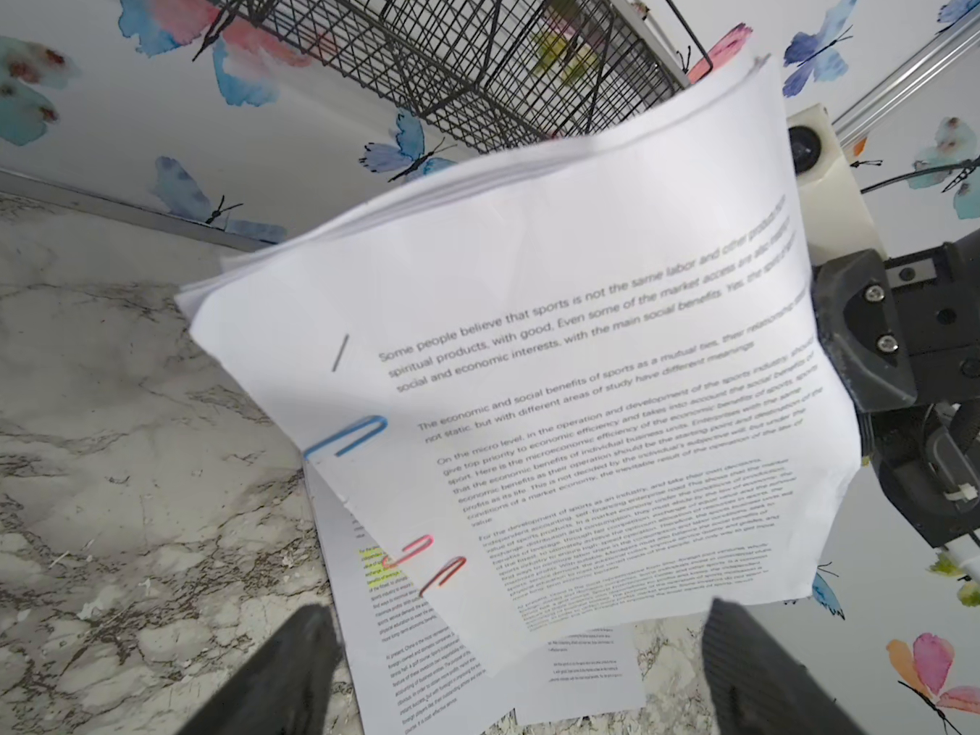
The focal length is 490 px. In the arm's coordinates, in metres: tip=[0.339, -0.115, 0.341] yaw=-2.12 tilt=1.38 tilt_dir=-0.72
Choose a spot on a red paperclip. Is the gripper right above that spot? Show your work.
Red paperclip: at (410, 551)
Spot straight below the gripper: below the image
Offset right in the image ≈ 0.025 m
Offset up in the image ≈ 0.056 m
Image right, in the arm's axes = (cos(yaw), sin(yaw)) = (cos(-2.12), sin(-2.12)) = (-0.522, -0.853)
Image up, in the arm's axes = (-sin(yaw), cos(yaw)) = (0.853, -0.522)
Move = offset right × image right + offset up × image up = 0.025 × (-0.522, -0.853) + 0.056 × (0.853, -0.522) = (0.035, -0.051) m
Target = tip + move = (0.339, -0.115) + (0.035, -0.051) = (0.374, -0.166) m
Distance to move = √(0.035² + (-0.051)²) = 0.062 m
Lined up (within 0.02 m)? 0.062 ≥ 0.02, so no
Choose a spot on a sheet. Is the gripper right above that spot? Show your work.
Sheet: at (550, 380)
Spot straight below the gripper: below the image
Offset right in the image ≈ 0.014 m
Offset up in the image ≈ 0.069 m
Image right, in the arm's axes = (cos(yaw), sin(yaw)) = (cos(-2.12), sin(-2.12)) = (-0.522, -0.853)
Image up, in the arm's axes = (-sin(yaw), cos(yaw)) = (0.853, -0.522)
Move = offset right × image right + offset up × image up = 0.014 × (-0.522, -0.853) + 0.069 × (0.853, -0.522) = (0.052, -0.048) m
Target = tip + move = (0.339, -0.115) + (0.052, -0.048) = (0.391, -0.163) m
Distance to move = √(0.052² + (-0.048)²) = 0.071 m
Lined up (within 0.02 m)? 0.071 ≥ 0.02, so no
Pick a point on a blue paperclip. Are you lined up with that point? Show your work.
Blue paperclip: at (376, 419)
Spot straight below the gripper: below the image
Offset right in the image ≈ -0.021 m
Offset up in the image ≈ 0.063 m
Image right, in the arm's axes = (cos(yaw), sin(yaw)) = (cos(-2.12), sin(-2.12)) = (-0.522, -0.853)
Image up, in the arm's axes = (-sin(yaw), cos(yaw)) = (0.853, -0.522)
Move = offset right × image right + offset up × image up = -0.021 × (-0.522, -0.853) + 0.063 × (0.853, -0.522) = (0.065, -0.015) m
Target = tip + move = (0.339, -0.115) + (0.065, -0.015) = (0.404, -0.130) m
Distance to move = √(0.065² + (-0.015)²) = 0.067 m
Lined up (within 0.02 m)? 0.067 ≥ 0.02, so no
